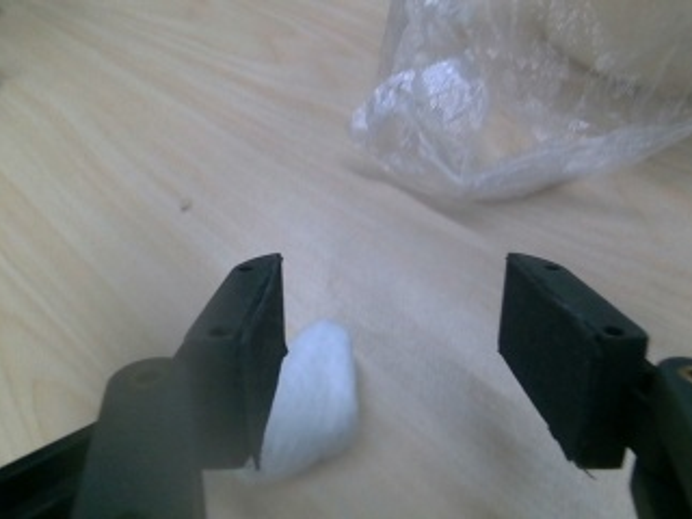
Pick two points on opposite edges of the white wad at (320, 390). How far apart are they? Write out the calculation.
True size ≈ 4.3 cm
Opposite edges: (291, 473), (343, 329)
Size in pixels = sqrt((343 - 291)^2 + (473 - 329)^2) = 153 px
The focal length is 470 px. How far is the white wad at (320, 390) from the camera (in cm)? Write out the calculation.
Distance = focal length * true size / size in pixels = 470 * 4.3 / 153 = 13.2 cm
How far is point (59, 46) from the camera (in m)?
0.284
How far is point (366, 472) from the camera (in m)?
0.128
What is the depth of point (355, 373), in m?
0.144
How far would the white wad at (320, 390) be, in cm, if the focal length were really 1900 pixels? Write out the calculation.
Distance = focal length * true size / size in pixels = 1900 * 4.3 / 153 = 53.4 cm
